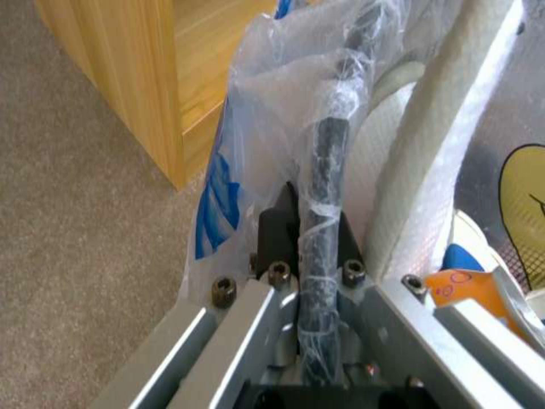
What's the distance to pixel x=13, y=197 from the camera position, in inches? Looks like 15.1 inches.
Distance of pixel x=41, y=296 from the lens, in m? Around 0.345 metres.
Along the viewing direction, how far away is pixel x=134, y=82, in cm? Its depth is about 35.8 centimetres.
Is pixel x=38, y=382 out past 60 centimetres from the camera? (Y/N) N.
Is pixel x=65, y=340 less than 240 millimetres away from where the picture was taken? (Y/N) N.
